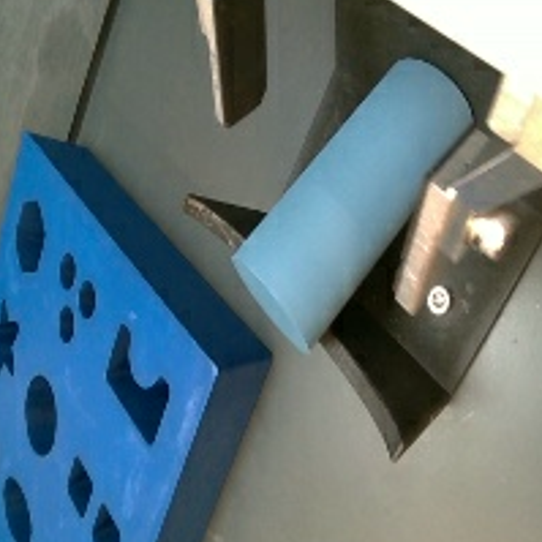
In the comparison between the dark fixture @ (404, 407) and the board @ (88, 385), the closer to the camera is the dark fixture.
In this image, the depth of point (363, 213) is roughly 15.6cm.
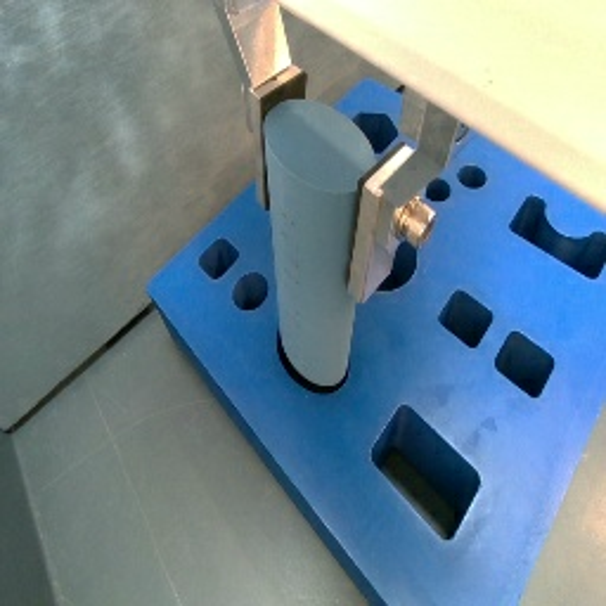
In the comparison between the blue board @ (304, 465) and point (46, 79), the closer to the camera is the blue board @ (304, 465).
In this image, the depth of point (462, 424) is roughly 17.5cm.
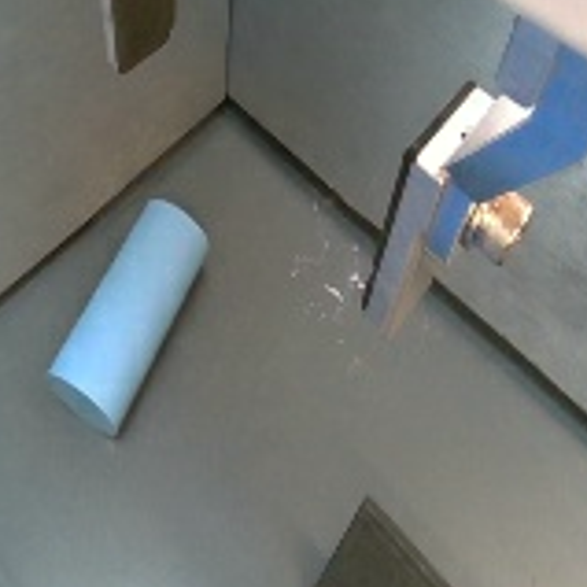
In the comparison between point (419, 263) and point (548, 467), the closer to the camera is point (419, 263).
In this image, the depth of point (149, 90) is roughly 36.2cm.
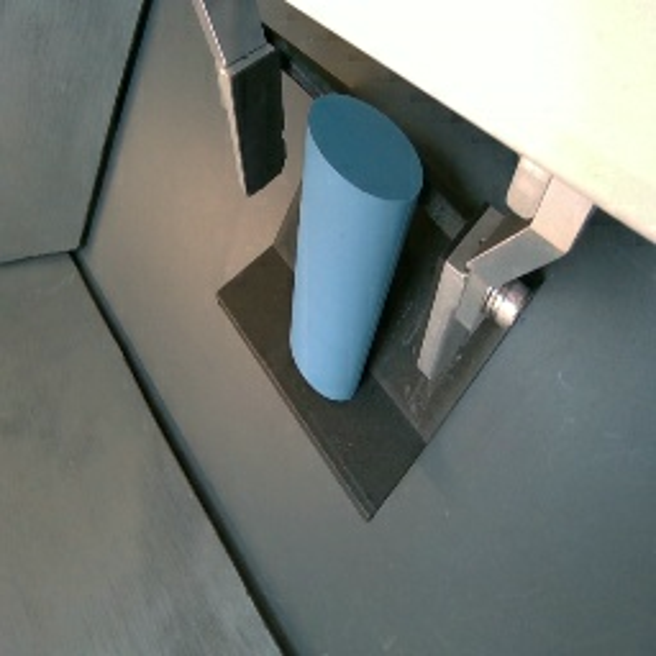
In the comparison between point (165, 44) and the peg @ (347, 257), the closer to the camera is the peg @ (347, 257).
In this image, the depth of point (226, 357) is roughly 27.0cm.
